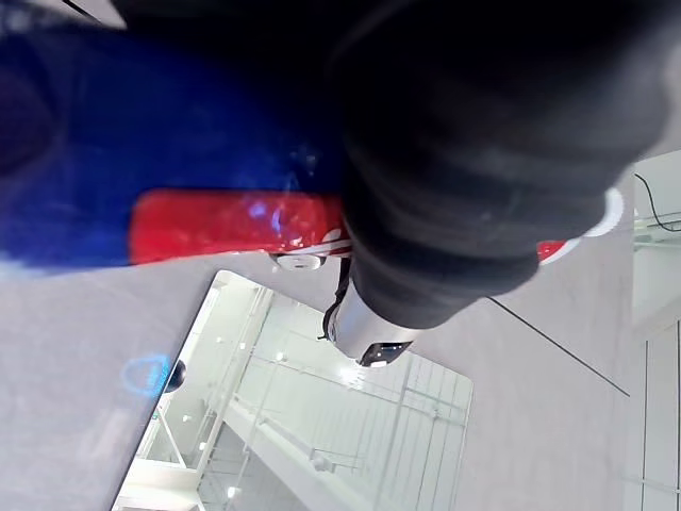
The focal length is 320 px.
Comparing the surface at <416, 292> and the surface at <222, 365>, the more distant object is the surface at <222, 365>.
Looking through the camera, the surface at <512, 221> is about 6.8 cm away.
Comparing how far the surface at <484, 212> and the surface at <238, 323> are from the camera, the farther is the surface at <238, 323>.
From the viewpoint of this photo, the surface at <36, 144> is 5.1 cm away.
The surface at <18, 415> sits 27.3 cm from the camera.
The surface at <18, 415> and the surface at <416, 292> sit about 37.4 cm from each other.
